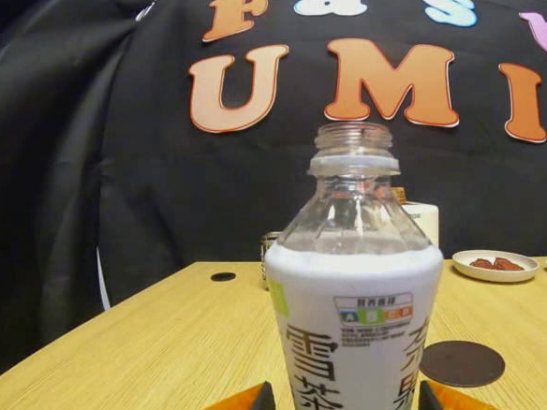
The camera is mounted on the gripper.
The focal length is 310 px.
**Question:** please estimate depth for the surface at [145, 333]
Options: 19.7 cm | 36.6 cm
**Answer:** 36.6 cm

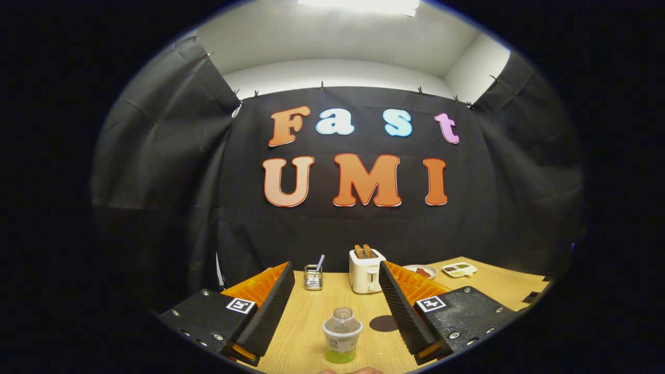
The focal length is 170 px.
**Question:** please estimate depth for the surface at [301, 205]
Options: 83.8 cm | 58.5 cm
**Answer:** 83.8 cm

